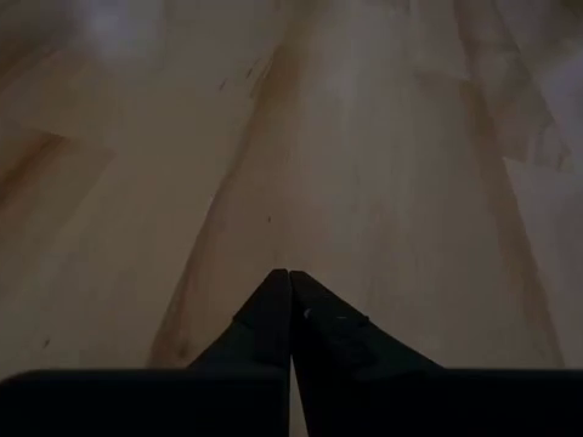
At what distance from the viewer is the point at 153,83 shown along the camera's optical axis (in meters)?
0.206

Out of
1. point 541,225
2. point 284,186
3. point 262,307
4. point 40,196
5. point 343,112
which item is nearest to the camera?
point 262,307

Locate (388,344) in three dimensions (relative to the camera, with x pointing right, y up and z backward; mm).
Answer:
(16, -21, -68)

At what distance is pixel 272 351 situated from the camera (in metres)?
0.062

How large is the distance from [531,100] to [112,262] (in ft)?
0.957

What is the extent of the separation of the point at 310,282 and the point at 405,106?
0.181m

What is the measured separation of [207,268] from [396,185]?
104 millimetres

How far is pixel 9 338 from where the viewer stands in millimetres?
109

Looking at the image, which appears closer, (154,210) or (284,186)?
(154,210)

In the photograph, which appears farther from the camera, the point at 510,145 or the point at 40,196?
the point at 510,145

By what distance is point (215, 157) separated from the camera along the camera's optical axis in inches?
7.07

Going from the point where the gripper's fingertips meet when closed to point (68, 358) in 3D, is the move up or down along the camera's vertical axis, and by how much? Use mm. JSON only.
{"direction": "down", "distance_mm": 21}

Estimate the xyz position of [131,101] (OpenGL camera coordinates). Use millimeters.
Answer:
(-81, 59, -192)

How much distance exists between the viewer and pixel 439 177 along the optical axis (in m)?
0.206

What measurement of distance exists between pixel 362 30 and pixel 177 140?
0.635ft

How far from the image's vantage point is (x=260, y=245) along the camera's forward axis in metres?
0.153

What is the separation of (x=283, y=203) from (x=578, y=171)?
7.18 inches

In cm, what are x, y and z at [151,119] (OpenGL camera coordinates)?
(-6.8, 4.8, -18.6)

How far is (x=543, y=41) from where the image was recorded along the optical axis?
1.208 ft

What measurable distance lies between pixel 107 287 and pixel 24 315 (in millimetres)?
25

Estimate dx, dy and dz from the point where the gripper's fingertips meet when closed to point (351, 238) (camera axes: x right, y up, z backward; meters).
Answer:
(0.024, 0.012, -0.057)

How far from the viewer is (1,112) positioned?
0.546 ft

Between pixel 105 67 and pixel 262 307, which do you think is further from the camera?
pixel 105 67

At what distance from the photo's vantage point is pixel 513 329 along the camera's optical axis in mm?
156

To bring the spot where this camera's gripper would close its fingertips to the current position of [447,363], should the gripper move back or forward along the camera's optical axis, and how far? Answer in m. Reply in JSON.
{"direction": "forward", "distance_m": 0.030}

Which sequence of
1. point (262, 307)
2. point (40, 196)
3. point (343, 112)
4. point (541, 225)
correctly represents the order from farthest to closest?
point (343, 112)
point (541, 225)
point (40, 196)
point (262, 307)

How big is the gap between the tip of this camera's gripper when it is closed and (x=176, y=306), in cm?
4.4
